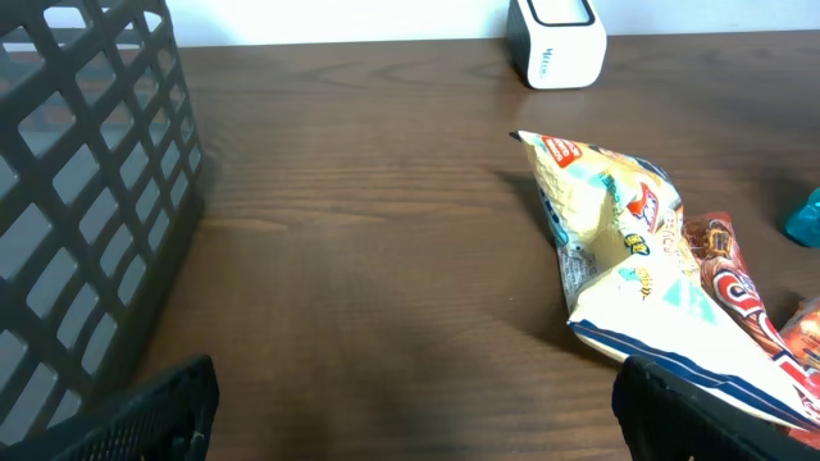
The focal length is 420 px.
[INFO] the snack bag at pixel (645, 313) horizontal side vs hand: Right.
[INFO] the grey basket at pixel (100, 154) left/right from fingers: Left 13.4 cm.
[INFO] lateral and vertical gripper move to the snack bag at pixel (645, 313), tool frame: Right 10.3 cm, down 4.1 cm.
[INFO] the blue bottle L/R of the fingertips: Right.
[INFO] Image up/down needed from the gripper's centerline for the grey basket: Up.
